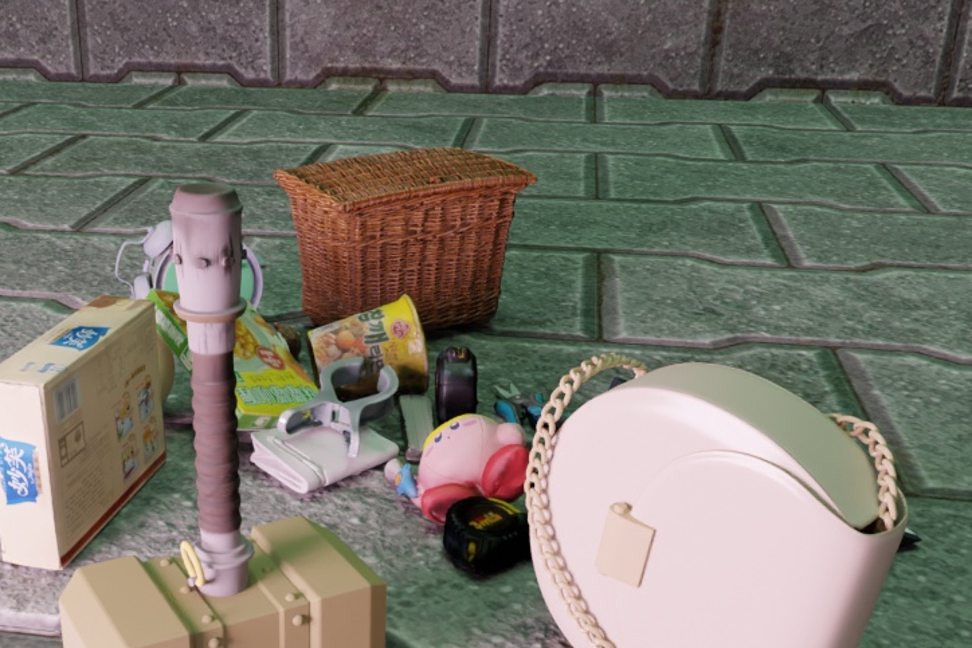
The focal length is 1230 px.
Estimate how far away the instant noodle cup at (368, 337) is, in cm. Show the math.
Opposite edges: (309, 344), (425, 344)
True span ≈ 11.5 cm
Apparent span = 425 - 309 = 116 px
Distance from the camera = focal length * true span / apparent span = 1230 * 11.5 / 116 = 121.9 cm
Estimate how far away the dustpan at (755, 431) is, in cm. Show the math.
Opposite edges: (550, 463), (893, 463)
True span ≈ 28.5 cm
Apparent span = 893 - 550 = 343 px
Distance from the camera = focal length * true span / apparent span = 1230 * 28.5 / 343 = 102.2 cm
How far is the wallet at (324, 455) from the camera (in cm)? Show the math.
Opposite edges: (251, 462), (398, 447)
True span ≈ 13.0 cm
Apparent span = sqrt((398 - 251)^2 + (462 - 447)^2) = 148 px
Distance from the camera = focal length * true span / apparent span = 1230 * 13.0 / 148 = 108.0 cm
